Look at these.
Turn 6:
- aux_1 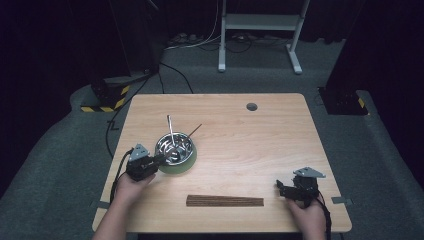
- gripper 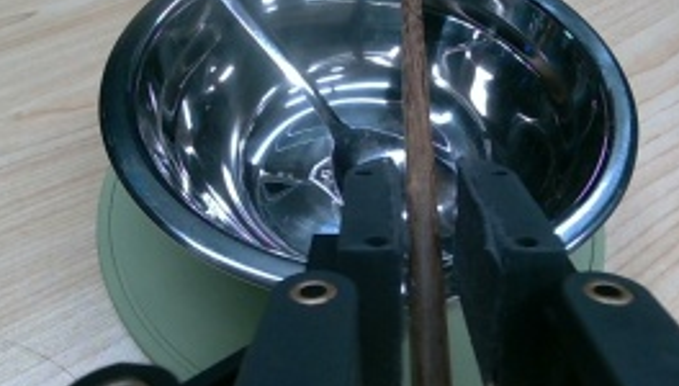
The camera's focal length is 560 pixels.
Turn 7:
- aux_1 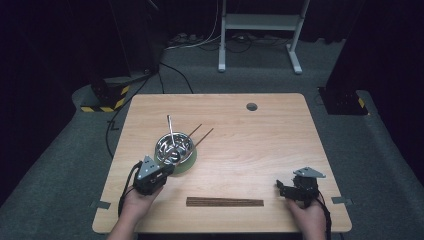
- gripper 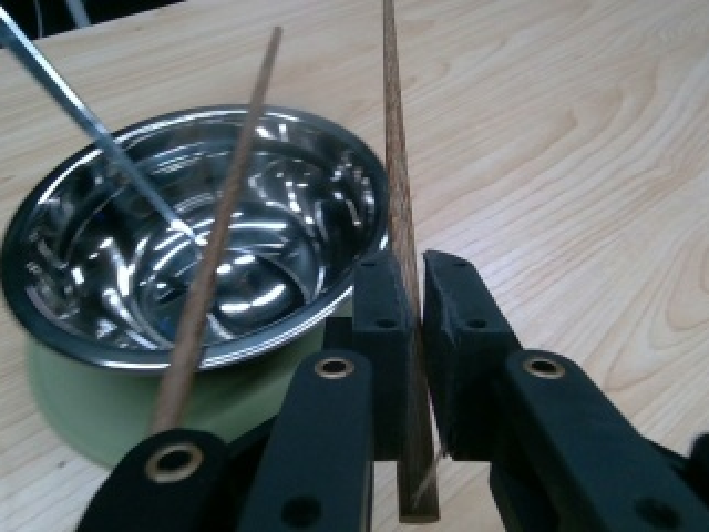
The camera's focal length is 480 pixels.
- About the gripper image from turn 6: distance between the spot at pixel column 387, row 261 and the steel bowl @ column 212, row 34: 4.6 inches
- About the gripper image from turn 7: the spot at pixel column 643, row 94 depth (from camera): 12.6 inches
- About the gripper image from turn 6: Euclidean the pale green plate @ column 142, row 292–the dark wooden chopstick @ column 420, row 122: 3.7 inches
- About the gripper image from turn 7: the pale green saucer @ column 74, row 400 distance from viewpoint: 7.0 inches
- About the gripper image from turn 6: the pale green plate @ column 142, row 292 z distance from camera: 6.3 inches
